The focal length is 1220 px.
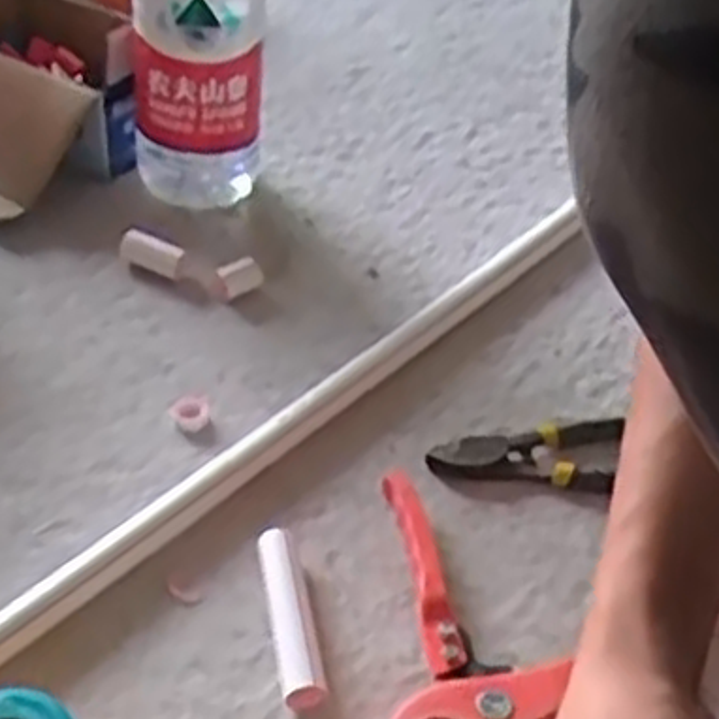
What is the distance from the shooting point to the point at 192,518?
2.091 ft

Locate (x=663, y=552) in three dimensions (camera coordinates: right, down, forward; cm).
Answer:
(10.9, 6.9, 43.7)

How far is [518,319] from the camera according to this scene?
31.52 inches

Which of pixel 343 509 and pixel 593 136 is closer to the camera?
pixel 593 136

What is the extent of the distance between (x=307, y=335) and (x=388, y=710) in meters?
0.28

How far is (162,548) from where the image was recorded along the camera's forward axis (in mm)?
622

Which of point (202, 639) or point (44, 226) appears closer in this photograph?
point (202, 639)

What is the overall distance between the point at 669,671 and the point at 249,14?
1.753ft

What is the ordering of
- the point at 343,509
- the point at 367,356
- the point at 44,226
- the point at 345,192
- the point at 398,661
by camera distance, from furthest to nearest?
the point at 345,192 > the point at 44,226 > the point at 367,356 > the point at 343,509 > the point at 398,661

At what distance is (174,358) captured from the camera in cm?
74.6

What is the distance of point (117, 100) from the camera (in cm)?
85.8

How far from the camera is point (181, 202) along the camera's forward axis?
888 mm

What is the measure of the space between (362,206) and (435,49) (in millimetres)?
265

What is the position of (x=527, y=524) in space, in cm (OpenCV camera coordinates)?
(9.2, 9.0, 66.6)

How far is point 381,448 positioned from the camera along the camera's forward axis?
695mm

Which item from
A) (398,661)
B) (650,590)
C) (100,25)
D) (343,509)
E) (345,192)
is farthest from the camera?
(100,25)

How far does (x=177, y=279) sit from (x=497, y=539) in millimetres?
287

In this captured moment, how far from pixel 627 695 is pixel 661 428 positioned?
103 mm

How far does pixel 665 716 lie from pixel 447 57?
2.589ft

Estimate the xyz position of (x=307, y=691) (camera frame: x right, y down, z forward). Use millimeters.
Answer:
(-24, 152, 560)

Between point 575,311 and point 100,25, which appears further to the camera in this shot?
point 100,25

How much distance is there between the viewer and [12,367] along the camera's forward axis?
2.392ft

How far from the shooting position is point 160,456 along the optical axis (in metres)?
0.69
